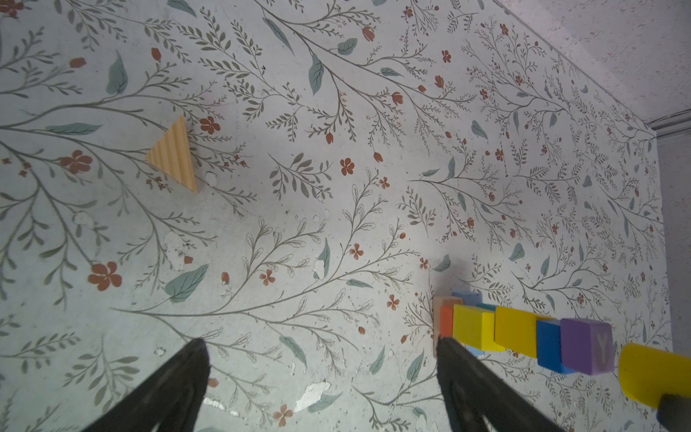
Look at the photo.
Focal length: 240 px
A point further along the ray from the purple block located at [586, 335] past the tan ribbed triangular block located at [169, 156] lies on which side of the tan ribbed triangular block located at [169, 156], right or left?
Left
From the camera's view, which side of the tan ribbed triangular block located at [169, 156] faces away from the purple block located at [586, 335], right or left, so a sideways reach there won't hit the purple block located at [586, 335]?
Left
